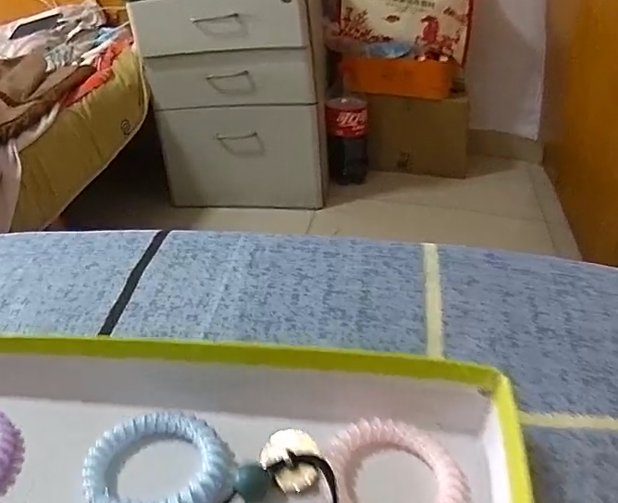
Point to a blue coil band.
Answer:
(158,474)

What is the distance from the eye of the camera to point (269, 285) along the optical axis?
0.283 meters

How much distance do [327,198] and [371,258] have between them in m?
1.150

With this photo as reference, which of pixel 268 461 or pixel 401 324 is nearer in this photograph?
pixel 268 461

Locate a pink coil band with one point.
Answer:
[399, 484]

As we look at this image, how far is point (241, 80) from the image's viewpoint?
1239 mm

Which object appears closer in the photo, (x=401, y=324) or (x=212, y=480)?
(x=212, y=480)

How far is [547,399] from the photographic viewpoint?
222 millimetres

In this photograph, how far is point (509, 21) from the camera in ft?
4.883

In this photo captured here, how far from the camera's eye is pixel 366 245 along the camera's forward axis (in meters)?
0.315

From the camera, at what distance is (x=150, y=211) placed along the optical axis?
142.4 cm

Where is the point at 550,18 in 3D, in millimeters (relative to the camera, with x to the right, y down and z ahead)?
(683, -670, 1389)

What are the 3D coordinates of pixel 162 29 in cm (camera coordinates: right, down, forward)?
(-29.2, -50.7, 117.6)

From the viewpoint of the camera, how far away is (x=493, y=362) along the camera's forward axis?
239 millimetres

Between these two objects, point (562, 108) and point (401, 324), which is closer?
point (401, 324)

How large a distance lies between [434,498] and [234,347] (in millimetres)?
90

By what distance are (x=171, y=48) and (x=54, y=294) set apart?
3.425 feet

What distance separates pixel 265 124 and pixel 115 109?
338 mm

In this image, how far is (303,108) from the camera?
1269 mm
